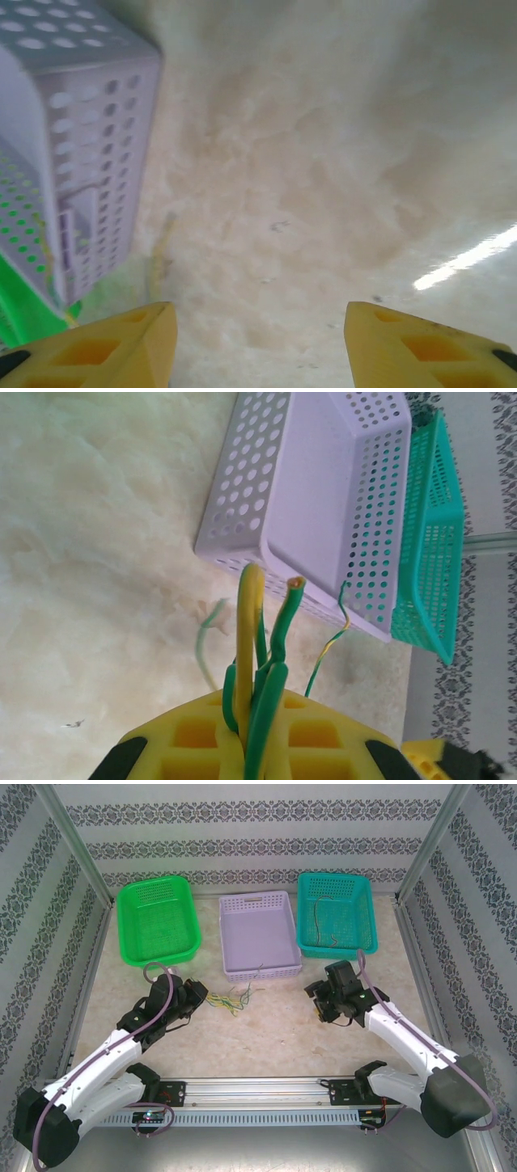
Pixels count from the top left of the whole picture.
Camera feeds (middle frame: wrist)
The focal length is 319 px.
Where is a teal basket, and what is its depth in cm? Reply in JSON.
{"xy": [432, 553], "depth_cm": 63.7}
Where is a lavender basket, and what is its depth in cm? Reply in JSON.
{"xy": [323, 489], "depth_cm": 42.0}
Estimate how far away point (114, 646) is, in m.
0.210
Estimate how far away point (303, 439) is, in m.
0.385
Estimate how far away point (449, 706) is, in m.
0.696
